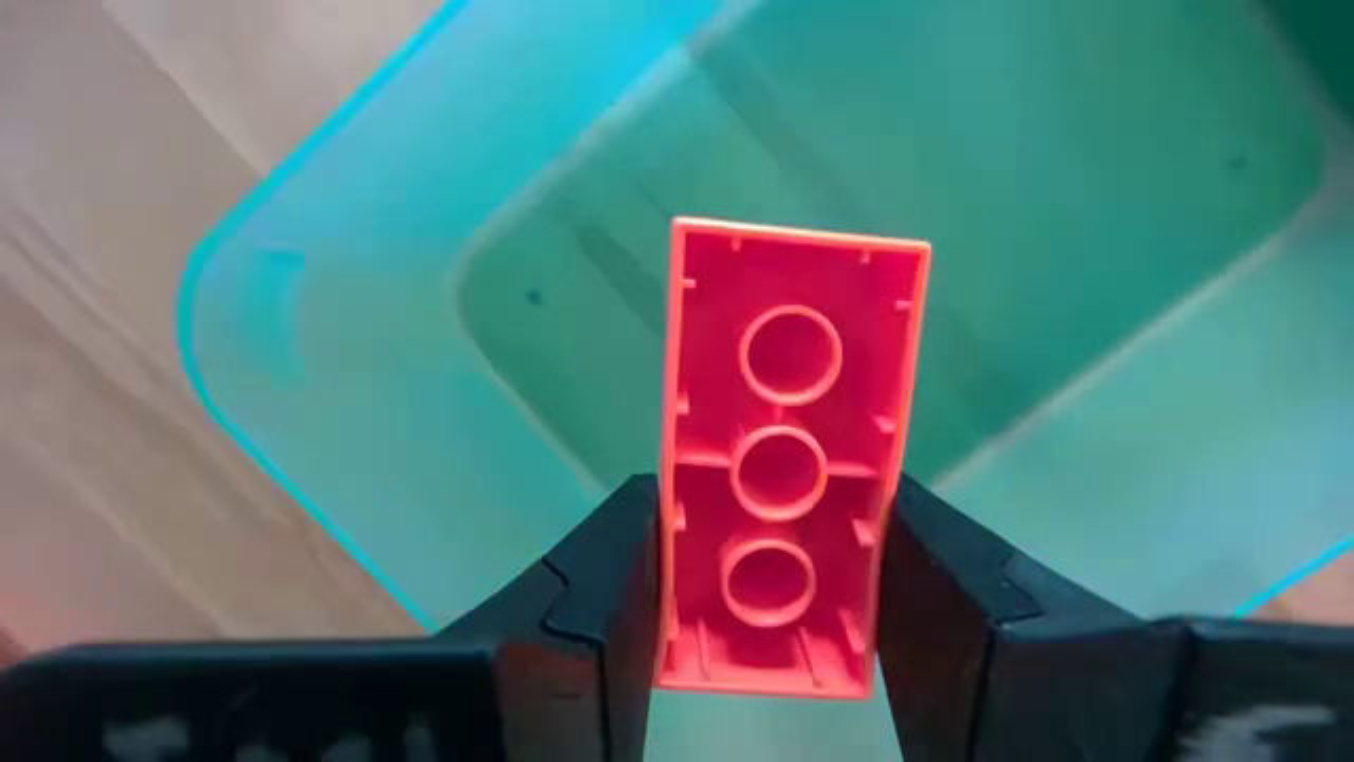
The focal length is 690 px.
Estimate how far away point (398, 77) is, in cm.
14.3
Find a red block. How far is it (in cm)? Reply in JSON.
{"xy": [792, 299], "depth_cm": 8.5}
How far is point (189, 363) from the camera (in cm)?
15.9
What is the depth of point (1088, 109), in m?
0.139
